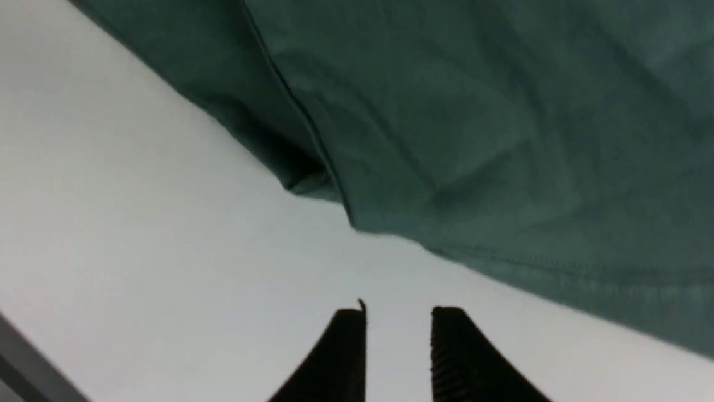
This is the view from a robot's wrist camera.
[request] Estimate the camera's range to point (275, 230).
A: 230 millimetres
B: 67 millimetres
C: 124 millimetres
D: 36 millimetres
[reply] A: 230 millimetres
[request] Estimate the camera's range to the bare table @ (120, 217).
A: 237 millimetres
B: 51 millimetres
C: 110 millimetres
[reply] A: 237 millimetres
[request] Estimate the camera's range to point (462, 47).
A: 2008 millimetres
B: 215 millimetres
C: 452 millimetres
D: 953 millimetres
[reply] B: 215 millimetres
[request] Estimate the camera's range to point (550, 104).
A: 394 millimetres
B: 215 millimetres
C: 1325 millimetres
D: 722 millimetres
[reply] B: 215 millimetres
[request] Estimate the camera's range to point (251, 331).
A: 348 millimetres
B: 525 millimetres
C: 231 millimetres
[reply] C: 231 millimetres
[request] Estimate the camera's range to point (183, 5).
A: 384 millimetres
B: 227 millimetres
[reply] B: 227 millimetres
